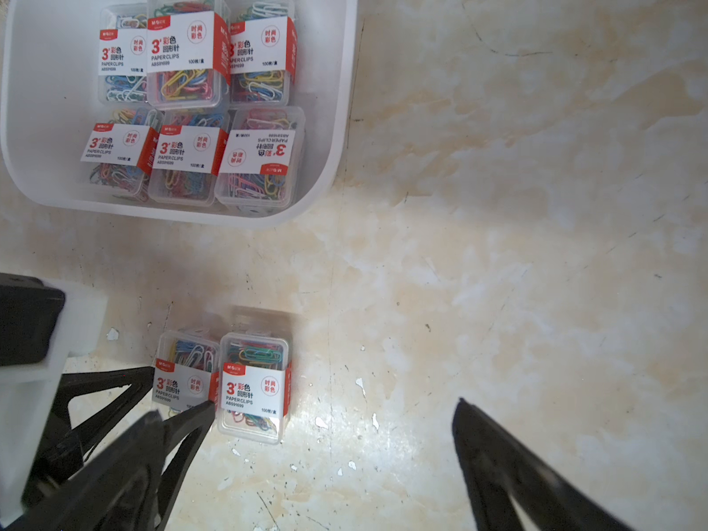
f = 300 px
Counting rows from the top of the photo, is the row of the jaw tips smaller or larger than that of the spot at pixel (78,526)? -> smaller
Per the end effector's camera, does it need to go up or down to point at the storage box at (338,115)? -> up
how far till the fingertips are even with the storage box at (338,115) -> 0.111 m
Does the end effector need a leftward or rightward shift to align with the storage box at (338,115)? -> right
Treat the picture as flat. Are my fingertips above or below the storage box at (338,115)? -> below
